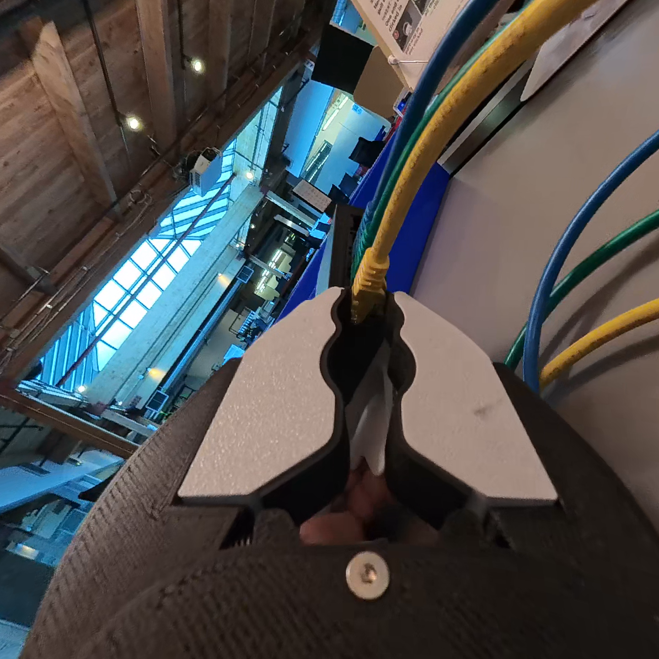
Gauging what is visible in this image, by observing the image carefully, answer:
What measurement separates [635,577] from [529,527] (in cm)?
1.5

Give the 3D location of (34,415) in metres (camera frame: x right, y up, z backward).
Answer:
(-3.292, -0.965, -4.687)

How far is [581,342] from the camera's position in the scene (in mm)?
127

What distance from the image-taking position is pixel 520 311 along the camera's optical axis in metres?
0.193

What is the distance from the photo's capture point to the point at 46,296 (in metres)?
4.979

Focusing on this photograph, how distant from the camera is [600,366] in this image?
129 millimetres

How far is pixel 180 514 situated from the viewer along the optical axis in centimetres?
6.5

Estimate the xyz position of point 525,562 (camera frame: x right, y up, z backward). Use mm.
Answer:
(28, -32, -50)

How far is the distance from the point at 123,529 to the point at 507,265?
0.786 ft

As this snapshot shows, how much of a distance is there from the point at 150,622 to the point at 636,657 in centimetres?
5.8

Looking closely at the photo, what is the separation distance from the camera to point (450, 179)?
20.04 inches

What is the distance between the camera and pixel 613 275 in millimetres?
144

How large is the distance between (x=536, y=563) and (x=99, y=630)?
0.058 m

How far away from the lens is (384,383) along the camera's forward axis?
17.3 cm

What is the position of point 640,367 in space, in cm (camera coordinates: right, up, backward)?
(10.7, -1.3, -11.4)

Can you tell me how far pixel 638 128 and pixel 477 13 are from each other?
0.583 ft

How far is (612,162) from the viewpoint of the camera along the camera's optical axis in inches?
7.27
